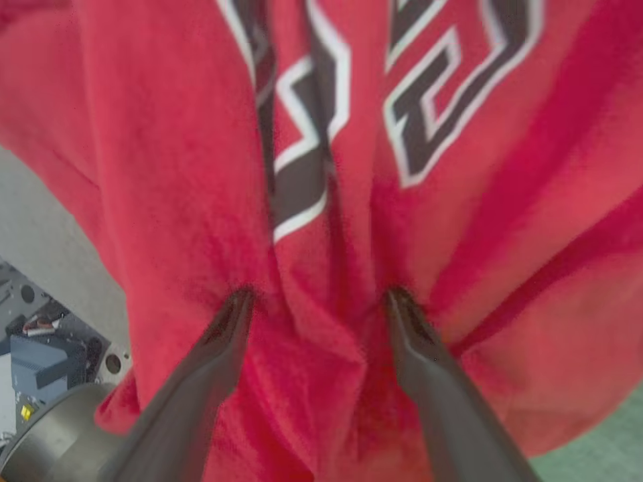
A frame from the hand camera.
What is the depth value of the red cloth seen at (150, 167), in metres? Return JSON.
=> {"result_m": 0.085}
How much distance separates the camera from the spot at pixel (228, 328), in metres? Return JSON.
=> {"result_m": 0.084}
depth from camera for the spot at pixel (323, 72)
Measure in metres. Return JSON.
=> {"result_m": 0.071}
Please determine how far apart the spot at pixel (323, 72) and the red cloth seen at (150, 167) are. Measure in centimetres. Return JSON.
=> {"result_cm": 5.1}
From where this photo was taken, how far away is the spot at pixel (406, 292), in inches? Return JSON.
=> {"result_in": 3.6}
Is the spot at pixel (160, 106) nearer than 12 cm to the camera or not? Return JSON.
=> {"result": true}
